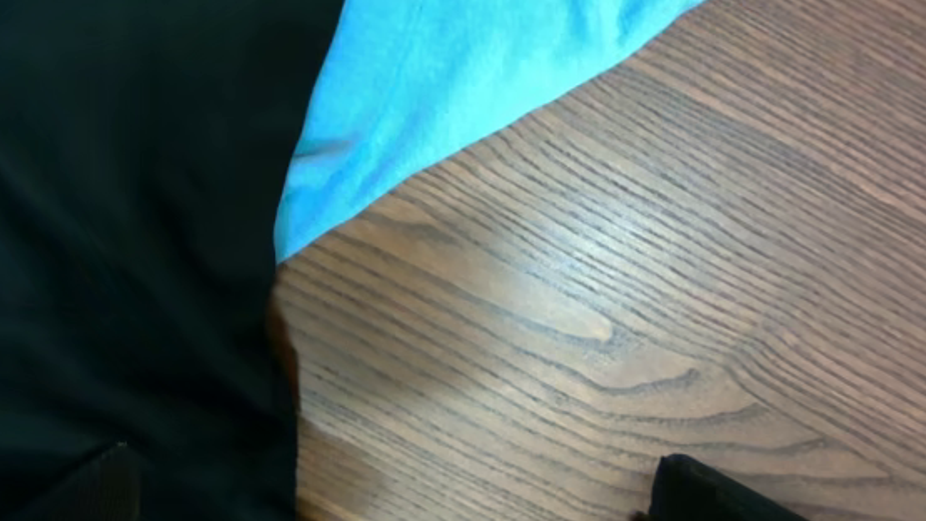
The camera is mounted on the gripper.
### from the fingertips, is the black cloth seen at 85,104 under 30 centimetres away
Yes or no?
Yes

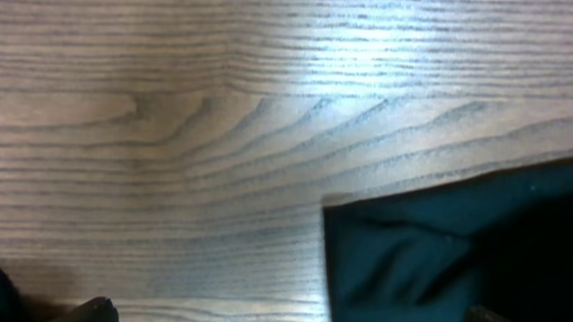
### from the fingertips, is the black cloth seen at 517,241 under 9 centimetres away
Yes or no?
No

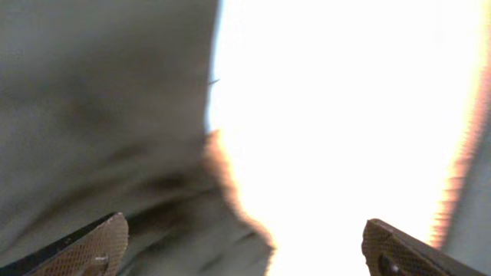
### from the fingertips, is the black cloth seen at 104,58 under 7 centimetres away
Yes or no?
No

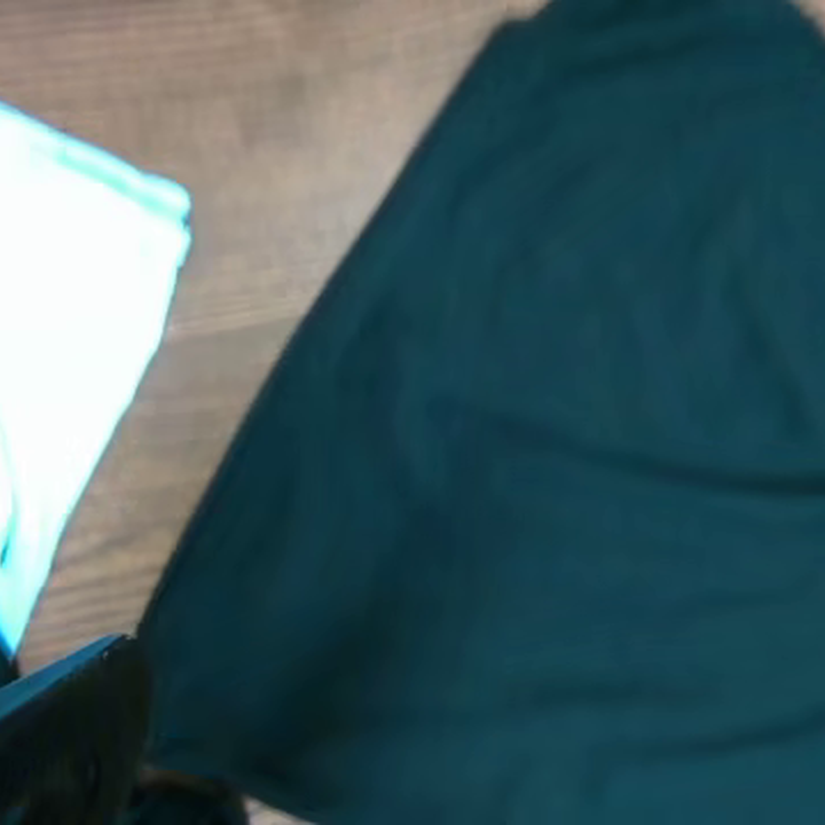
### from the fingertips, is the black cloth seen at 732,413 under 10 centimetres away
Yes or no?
No

